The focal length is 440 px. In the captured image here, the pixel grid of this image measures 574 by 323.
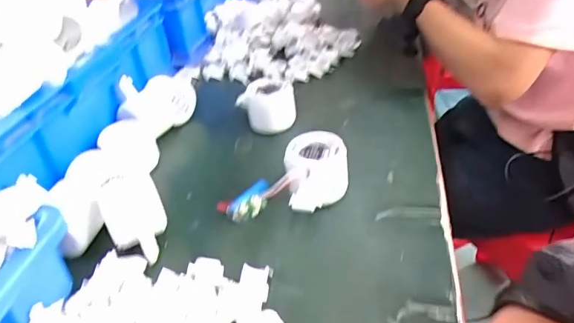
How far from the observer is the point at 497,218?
28.36 inches

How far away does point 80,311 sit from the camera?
346mm

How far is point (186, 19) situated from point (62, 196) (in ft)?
1.323

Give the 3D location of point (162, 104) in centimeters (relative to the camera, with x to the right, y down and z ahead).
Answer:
(-16.0, -7.4, 57.2)

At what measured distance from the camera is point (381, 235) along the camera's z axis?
0.400m

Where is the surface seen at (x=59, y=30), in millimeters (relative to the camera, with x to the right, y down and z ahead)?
(-279, -161, 542)

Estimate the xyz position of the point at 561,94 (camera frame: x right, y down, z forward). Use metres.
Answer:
(0.390, -0.096, 0.634)

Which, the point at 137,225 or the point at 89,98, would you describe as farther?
the point at 89,98

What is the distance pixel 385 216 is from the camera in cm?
41.7

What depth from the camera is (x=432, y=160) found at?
18.23 inches

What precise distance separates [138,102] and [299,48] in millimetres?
306

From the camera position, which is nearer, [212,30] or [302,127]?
[302,127]

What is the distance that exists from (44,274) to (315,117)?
0.368 m

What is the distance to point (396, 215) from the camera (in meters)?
0.413

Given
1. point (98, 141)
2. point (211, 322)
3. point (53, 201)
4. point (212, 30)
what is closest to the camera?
point (211, 322)

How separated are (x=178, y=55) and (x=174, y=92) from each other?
0.151 m

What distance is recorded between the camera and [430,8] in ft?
1.918

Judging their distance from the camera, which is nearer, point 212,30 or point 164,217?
point 164,217

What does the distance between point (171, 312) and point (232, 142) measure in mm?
263

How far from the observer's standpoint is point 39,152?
0.433 meters

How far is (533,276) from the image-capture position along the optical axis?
222mm

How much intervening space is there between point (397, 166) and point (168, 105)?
30.2 centimetres

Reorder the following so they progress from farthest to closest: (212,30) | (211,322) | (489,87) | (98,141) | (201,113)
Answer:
(212,30) > (201,113) > (489,87) > (98,141) > (211,322)
